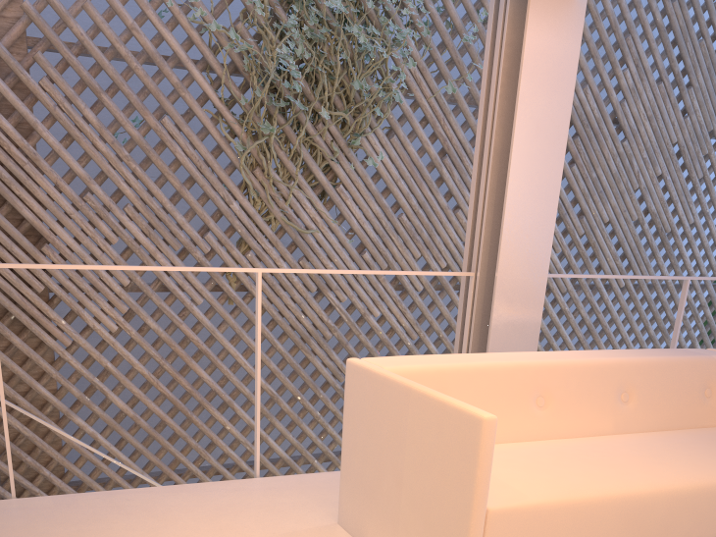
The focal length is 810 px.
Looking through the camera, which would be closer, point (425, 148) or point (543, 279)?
point (543, 279)

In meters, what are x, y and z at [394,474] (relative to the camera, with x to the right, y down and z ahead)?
(0.07, 0.35, 1.42)

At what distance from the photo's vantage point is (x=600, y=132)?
4359mm

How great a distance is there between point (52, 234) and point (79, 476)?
90 cm

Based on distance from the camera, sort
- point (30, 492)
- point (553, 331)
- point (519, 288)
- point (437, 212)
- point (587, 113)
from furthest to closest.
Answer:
point (553, 331), point (587, 113), point (437, 212), point (30, 492), point (519, 288)

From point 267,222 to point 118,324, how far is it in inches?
29.6

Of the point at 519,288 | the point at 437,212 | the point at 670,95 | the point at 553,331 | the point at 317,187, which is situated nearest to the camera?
the point at 519,288

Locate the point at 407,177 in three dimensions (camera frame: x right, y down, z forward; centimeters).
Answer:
(21, -36, 379)

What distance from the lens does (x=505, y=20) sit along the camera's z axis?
2.11 metres

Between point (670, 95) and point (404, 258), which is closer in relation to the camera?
point (404, 258)

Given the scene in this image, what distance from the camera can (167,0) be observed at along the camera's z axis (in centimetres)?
322

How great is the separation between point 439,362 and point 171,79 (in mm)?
1991

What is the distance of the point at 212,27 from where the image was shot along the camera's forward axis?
3.24m

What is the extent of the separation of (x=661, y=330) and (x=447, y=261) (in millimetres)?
1606

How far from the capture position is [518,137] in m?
2.05

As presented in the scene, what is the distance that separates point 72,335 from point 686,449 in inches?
89.3

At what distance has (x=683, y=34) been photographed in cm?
457

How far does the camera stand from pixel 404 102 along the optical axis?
375cm

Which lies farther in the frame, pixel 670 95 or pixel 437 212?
pixel 670 95

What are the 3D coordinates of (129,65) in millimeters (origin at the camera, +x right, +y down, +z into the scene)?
(-789, -656, 3162)

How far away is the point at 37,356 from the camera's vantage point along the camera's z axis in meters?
3.01

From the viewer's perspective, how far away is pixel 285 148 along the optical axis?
3.52 meters

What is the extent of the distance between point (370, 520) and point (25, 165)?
2030 millimetres
